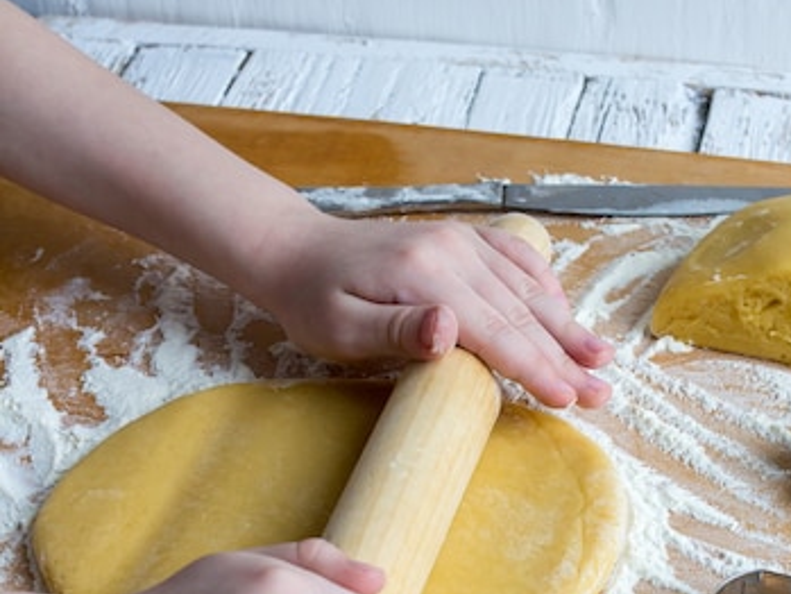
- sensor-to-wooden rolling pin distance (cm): 91.8
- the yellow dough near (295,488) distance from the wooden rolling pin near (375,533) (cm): 8.7
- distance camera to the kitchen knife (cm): 117.1
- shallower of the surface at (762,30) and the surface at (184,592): surface at (184,592)
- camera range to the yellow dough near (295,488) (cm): 99.5
